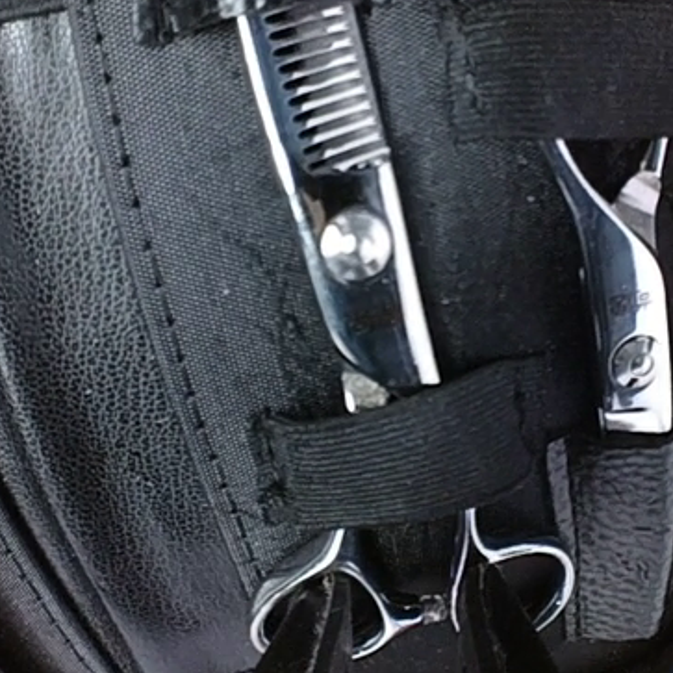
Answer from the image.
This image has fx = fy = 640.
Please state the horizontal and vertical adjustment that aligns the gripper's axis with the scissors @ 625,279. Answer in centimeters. 2.9 cm to the right and 5.1 cm up
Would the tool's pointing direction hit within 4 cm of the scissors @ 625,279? no
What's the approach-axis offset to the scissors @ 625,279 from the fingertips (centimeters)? 1.0 cm
